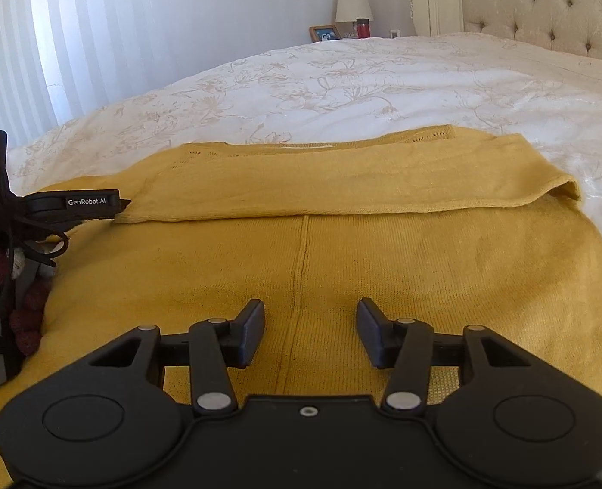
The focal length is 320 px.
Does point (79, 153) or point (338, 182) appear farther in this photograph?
point (79, 153)

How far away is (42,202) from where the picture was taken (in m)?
0.175

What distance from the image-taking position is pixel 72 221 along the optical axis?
205 mm

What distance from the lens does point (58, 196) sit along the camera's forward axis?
0.183 metres

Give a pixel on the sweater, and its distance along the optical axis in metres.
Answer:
(350,261), 0.176 metres

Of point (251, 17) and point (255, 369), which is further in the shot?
point (251, 17)

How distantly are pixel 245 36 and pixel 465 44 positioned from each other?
106.0 cm

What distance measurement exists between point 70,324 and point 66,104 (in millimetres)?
1373

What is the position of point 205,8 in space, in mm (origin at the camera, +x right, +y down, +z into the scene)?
(-457, -1092, 1152)

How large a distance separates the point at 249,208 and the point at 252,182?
4.5 cm

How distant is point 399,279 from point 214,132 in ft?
1.085

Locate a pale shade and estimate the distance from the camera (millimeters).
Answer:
(353, 2), 1309 millimeters

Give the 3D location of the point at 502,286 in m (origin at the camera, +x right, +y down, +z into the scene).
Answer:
(0.102, 0.023, 0.140)

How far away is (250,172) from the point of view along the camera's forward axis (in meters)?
0.281

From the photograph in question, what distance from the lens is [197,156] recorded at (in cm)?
34.1

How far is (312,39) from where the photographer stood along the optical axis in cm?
152.6

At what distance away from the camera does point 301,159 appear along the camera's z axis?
28.8 centimetres

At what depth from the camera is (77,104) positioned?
40.90 inches

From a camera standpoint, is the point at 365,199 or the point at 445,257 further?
the point at 365,199
